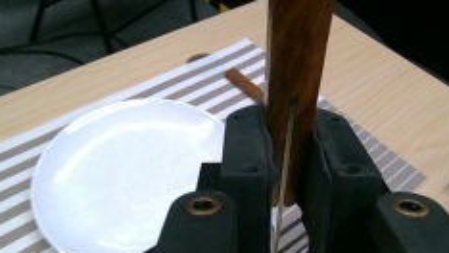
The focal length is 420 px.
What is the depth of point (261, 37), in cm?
59.9
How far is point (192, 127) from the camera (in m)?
0.449
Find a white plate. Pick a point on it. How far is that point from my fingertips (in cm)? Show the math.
Where the fingertips would meet: pixel (285, 150), depth ≈ 11.4 cm
White plate: pixel (121, 161), depth ≈ 41.5 cm
Ahead = object depth - fingertip depth = 41.5 - 11.4 = 30.1 cm
Right of the fingertips ≈ -13.7 cm
Down from the fingertips ≈ 3.1 cm
Total distance = √(ahead² + right² + down²) = √(30.1² + (-13.7)² + 3.1²) = 33.2 cm
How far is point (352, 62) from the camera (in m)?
0.581
